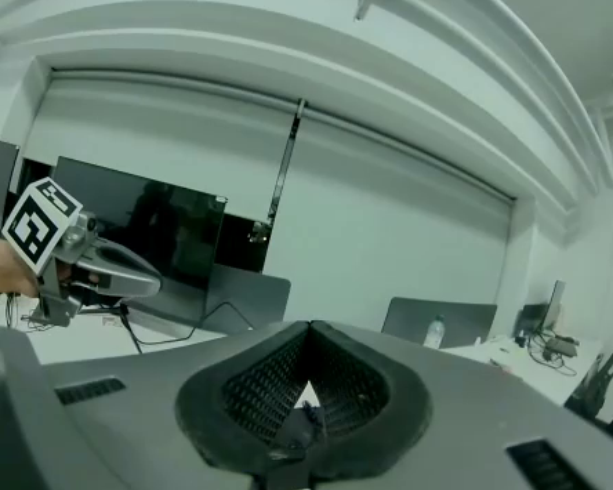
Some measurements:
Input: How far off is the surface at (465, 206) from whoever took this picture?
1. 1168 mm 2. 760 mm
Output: 1.
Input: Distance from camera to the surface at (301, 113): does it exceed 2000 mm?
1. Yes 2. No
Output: 2.
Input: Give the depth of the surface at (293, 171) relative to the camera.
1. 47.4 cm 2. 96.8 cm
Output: 2.
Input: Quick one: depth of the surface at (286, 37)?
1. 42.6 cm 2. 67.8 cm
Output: 2.
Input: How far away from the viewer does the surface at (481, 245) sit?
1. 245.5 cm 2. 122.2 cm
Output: 2.
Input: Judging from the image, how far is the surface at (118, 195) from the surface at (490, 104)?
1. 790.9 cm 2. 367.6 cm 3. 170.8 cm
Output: 3.
